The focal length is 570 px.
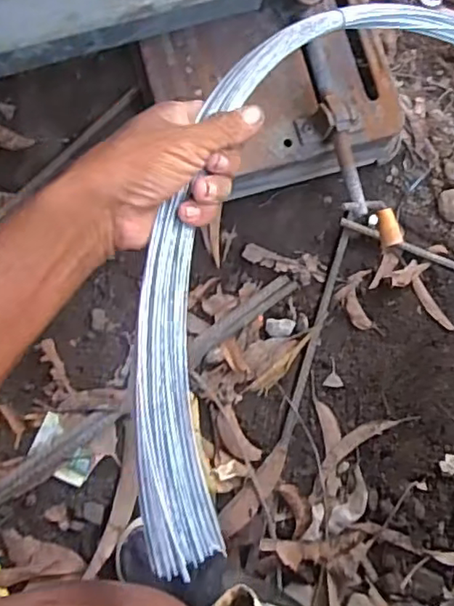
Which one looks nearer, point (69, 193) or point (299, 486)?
point (69, 193)

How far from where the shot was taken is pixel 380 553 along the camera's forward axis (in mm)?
661

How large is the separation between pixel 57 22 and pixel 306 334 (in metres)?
0.43

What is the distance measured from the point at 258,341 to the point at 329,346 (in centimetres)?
8.4

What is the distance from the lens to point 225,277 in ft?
2.28

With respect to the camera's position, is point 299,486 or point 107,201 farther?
point 299,486

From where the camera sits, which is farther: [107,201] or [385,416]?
[385,416]

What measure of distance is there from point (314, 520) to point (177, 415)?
360mm

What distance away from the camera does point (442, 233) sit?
0.67 meters

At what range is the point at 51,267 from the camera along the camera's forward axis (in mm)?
351

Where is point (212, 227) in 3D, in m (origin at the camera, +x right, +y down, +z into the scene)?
(-0.014, -0.094, 0.693)

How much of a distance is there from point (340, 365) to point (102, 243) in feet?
1.29

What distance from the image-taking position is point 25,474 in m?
0.69

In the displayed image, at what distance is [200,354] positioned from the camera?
2.257ft

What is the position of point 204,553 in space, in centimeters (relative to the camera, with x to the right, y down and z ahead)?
(-1.0, 14.7, 37.2)

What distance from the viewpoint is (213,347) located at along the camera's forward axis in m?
0.69

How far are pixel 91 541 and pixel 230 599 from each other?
0.831ft

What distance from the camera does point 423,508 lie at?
657 mm

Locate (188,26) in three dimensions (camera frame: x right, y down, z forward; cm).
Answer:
(-4.0, -30.3, 60.8)

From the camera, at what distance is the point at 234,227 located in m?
0.70
